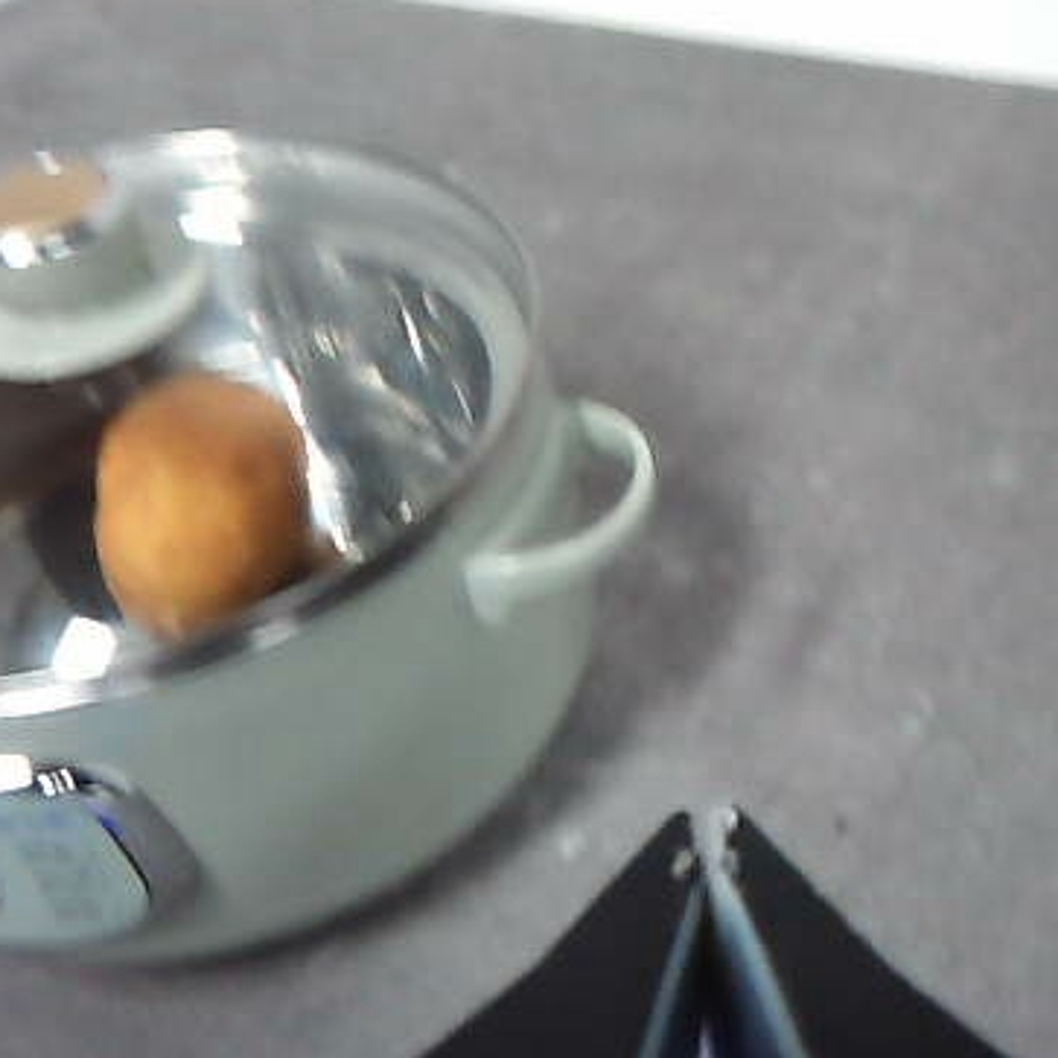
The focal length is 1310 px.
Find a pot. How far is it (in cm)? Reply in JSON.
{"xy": [21, 770], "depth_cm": 30.2}
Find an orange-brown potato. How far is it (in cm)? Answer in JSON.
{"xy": [202, 508], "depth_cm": 38.8}
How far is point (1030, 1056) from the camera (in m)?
0.366
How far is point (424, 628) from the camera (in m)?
0.337
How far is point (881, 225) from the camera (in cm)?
65.9
